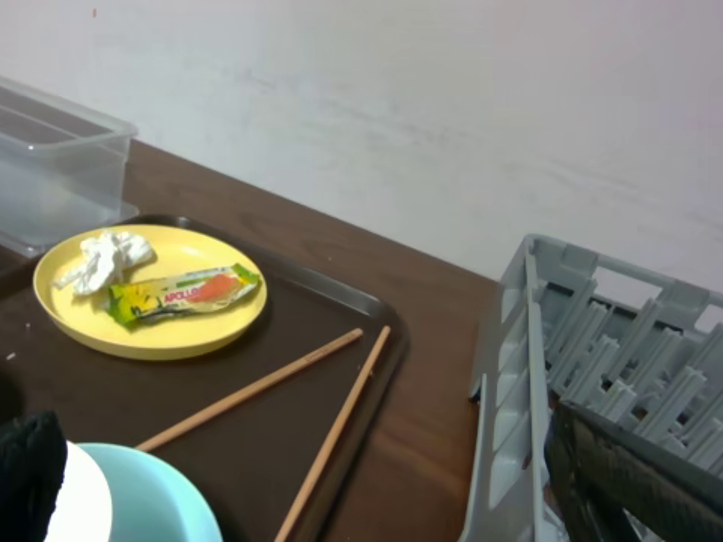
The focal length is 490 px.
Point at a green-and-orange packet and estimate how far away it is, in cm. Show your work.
Position in the image: (198, 292)
Edge pixels: (109, 307), (259, 282)
Apparent size = √((259 − 109)² + (307 − 282)²) = 152 px
Actual size ≈ 12.7 cm
Distance from the camera = focal length × actual size / apparent size = 490 × 12.7 / 152 = 40.9 cm
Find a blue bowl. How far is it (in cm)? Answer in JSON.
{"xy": [160, 509], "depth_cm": 21.4}
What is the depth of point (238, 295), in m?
0.421
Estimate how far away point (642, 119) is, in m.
0.473
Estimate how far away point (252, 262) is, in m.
0.457
